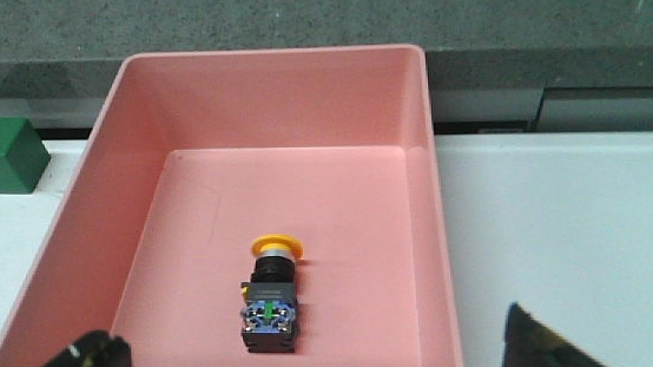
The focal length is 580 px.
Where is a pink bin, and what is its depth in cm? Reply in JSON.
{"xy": [218, 149], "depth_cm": 53.5}
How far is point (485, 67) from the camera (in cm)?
46.8
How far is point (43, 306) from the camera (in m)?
0.34
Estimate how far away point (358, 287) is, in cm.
42.6
